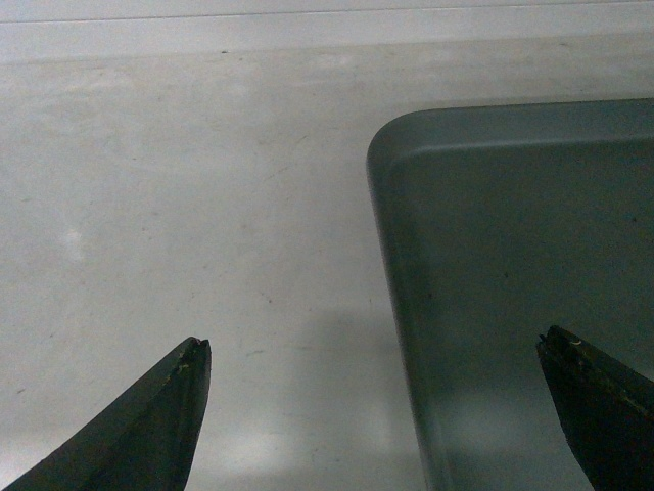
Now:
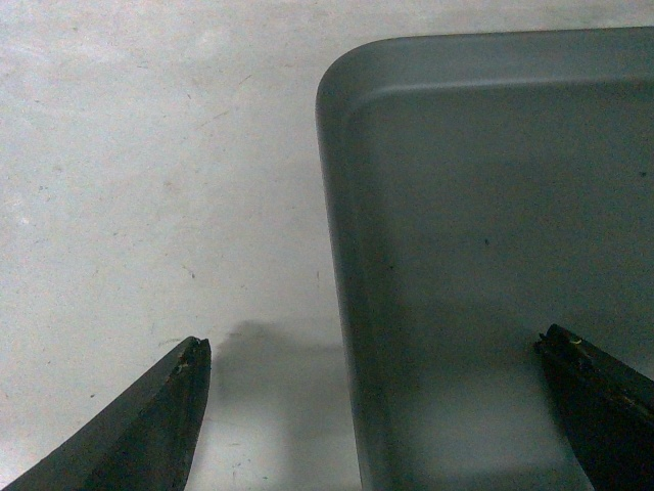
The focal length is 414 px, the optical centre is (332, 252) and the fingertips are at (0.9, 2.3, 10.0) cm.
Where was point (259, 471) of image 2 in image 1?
[332, 454]
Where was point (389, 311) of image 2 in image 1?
[429, 330]
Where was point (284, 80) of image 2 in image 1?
[333, 140]
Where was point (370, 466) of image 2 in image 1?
[425, 449]
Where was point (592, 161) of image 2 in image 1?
[588, 208]
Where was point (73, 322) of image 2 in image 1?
[176, 337]
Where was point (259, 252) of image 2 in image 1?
[321, 282]
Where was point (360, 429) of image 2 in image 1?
[414, 421]
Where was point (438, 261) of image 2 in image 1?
[468, 290]
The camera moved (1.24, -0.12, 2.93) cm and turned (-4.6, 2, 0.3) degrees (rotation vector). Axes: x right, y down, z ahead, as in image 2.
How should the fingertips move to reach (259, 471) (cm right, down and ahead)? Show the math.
Same point in image 1: (332, 454)
Lens distortion: small
Without the rotation = (332, 454) rotated by (4.6, -2, -0.3) degrees = (319, 414)
Shift in x = 319 - 259 = 60 px
Pixels from centre = 319 - 332 = -13 px
Depth = (focal length * move right - pixels from centre * move ahead) / shift = (414 * 1.24 - (-13) * 2.93) / 60 = (513.36 - (-38.09)) / 60 = 551.45 / 60 = 9.2 cm
Right of the camera = (x - centre x) * depth / focal length = (259 - 332) * 9.2 / 414 = -1.6 cm
Down from the camera = (y - centre y) * depth / focal length = (471 - 252) * 9.2 / 414 = 4.9 cm
From the fingertips = (right, down, depth) - fingertips = (-1.6, 4.9, 9.2) - (0.9, 2.3, 10.0) = (-2.5, 2.6, -0.8) cm
Between the fingers? maybe
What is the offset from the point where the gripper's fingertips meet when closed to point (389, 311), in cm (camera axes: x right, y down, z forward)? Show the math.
Same point in image 1: (429, 330)
Lens distortion: small
Without the rotation = (429, 330) rotated by (4.6, -2, -0.3) degrees = (413, 295)
Shift in x = 413 - 389 = 24 px
Pixels from centre = 413 - 332 = 81 px
Depth = (focal length * move right - pixels from centre * move ahead) / shift = (414 * 1.24 - 81 * 2.93) / 24 = (513.36 - 237.33) / 24 = 276.03 / 24 = 11.5 cm
Right of the camera = (x - centre x) * depth / focal length = (389 - 332) * 11.5 / 414 = 1.6 cm
Down from the camera = (y - centre y) * depth / focal length = (311 - 252) * 11.5 / 414 = 1.6 cm
From the fingertips = (right, down, depth) - fingertips = (1.6, 1.6, 11.5) - (0.9, 2.3, 10.0) = (0.7, -0.7, 1.5) cm
Between the fingers? no
